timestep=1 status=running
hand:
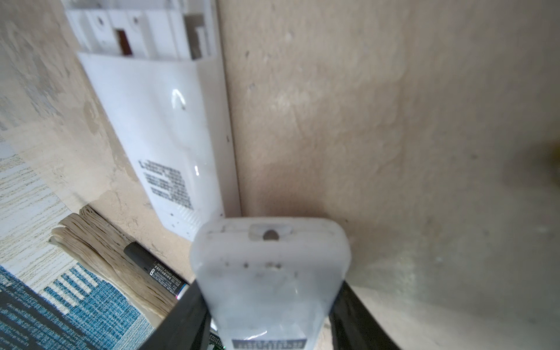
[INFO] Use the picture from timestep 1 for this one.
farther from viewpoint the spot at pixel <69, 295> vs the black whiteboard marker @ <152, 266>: the spot at pixel <69, 295>
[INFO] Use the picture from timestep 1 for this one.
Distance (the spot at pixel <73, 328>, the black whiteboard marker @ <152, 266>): 0.340 metres
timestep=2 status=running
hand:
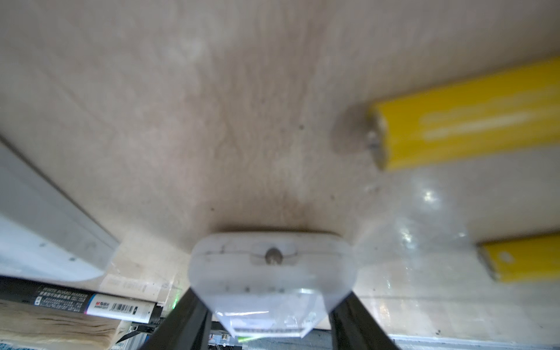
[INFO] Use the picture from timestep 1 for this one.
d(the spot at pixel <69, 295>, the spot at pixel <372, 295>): 0.549 metres
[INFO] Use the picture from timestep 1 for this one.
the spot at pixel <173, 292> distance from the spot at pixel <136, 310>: 0.361 metres
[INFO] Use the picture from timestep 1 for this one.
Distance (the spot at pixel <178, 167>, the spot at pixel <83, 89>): 0.089 metres
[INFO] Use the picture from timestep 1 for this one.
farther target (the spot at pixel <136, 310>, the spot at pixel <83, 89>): the spot at pixel <136, 310>
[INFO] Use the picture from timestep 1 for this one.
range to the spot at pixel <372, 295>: 0.086 metres
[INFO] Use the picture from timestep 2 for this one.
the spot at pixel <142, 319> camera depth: 0.190 metres
